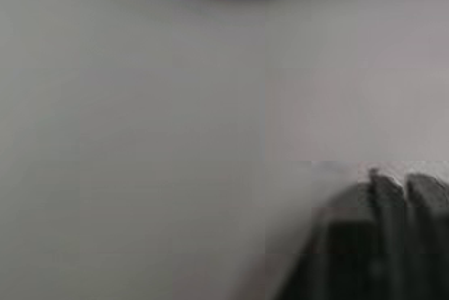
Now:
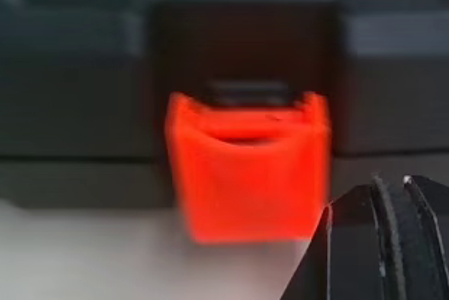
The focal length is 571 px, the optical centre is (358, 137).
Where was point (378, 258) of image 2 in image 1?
on the gripper
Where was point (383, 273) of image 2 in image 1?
on the gripper
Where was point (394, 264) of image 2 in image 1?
on the gripper
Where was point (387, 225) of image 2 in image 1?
on the gripper
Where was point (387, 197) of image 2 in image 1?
on the gripper
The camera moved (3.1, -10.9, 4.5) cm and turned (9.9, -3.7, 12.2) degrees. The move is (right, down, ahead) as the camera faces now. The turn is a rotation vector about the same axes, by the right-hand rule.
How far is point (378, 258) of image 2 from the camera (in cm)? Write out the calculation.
In image 1: it moves with the camera, so can't triangulate
Estimated depth ≈ 6.7 cm
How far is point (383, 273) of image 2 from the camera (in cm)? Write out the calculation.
In image 1: it moves with the camera, so can't triangulate
Estimated depth ≈ 6.6 cm
